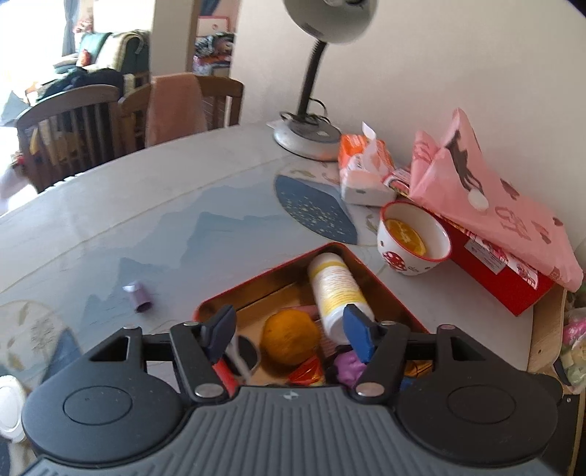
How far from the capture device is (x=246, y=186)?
44.1 cm

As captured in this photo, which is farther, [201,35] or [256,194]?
[201,35]

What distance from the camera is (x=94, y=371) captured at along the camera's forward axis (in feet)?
0.191

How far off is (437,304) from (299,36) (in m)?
0.815

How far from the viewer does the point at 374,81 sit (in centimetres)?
59.9

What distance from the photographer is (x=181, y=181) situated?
1.374 feet

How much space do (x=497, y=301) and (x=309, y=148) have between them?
0.472m

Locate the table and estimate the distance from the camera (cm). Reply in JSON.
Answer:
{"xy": [146, 227], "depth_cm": 34.1}

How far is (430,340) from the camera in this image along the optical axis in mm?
84

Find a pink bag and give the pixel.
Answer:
(487,193)

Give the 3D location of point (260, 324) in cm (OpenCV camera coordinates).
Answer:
(-3.1, 8.5, 28.1)

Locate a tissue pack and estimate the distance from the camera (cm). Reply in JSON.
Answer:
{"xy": [362, 168], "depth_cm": 41.8}

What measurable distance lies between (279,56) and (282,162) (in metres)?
0.517

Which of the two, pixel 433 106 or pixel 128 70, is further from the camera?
pixel 128 70

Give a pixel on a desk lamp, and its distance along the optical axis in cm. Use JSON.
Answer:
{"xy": [307, 135], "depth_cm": 55.5}

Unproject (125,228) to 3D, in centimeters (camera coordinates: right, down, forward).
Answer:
(-22.9, -2.2, 33.2)

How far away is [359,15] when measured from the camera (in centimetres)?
28.0

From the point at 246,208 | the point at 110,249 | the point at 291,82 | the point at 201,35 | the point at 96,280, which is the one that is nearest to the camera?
the point at 96,280

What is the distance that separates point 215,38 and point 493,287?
3602 millimetres

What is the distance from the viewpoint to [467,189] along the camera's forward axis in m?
0.337

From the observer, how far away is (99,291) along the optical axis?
26.3 centimetres

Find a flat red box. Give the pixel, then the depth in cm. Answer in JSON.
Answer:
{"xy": [504, 273], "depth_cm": 34.9}
